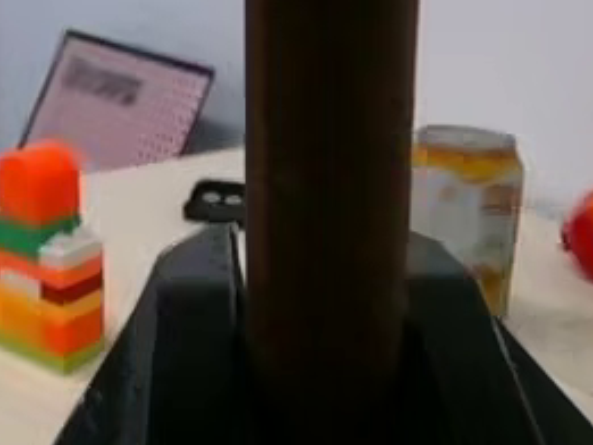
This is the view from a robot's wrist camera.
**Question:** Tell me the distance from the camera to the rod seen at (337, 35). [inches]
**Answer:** ~2.5 inches

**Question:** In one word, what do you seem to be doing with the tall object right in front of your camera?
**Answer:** Gripping

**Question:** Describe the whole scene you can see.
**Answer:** A tall, dark brown object fills the middle of the view, between the dark fingers of my gripper. Behind it is a pale table with a stack of colorful blocks on the left, a small black item with two round spots, and a drink can on the right. A pinkish panel with a dark edge leans at the back, and part of something red shows at the right edge.

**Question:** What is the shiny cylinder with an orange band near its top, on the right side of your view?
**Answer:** It is a drink can.

